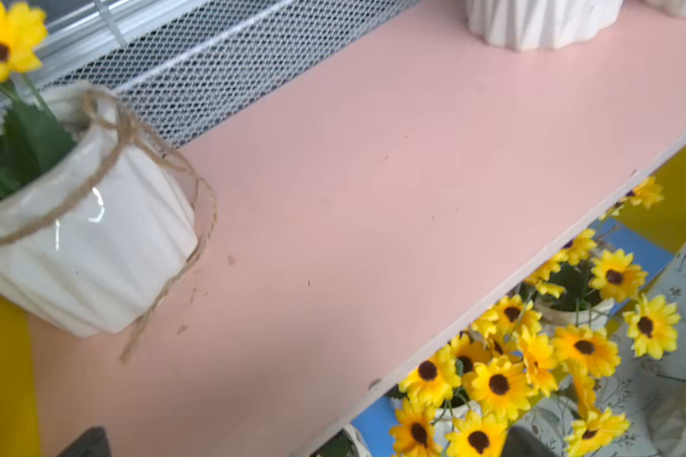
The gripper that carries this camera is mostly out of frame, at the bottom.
TCP delta to the end pot at (79,246): 3.5 inches left; 0.3 inches up; 2.9 inches forward
